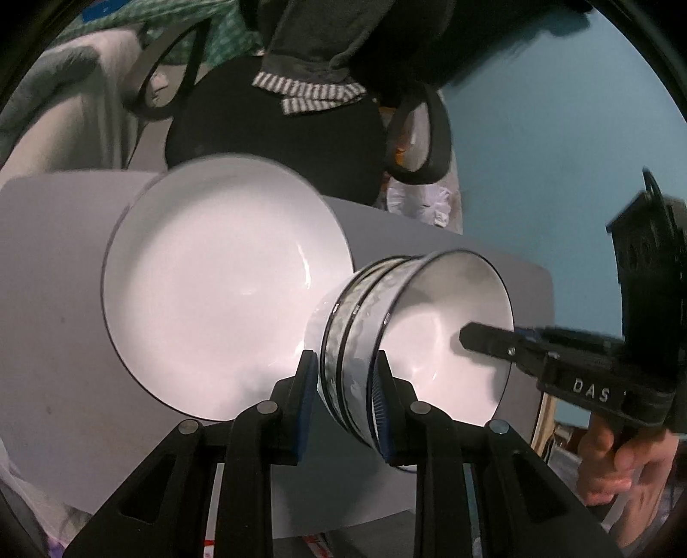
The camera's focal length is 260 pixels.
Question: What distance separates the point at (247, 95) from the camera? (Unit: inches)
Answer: 16.0 inches

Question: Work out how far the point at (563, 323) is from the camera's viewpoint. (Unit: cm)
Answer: 40.6 centimeters

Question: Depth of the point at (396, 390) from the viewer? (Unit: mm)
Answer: 86 millimeters

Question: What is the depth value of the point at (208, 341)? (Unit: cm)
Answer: 18.0 centimeters

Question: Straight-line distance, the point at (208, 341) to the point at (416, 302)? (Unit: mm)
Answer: 152 millimeters

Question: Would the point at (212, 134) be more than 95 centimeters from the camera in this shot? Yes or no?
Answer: no

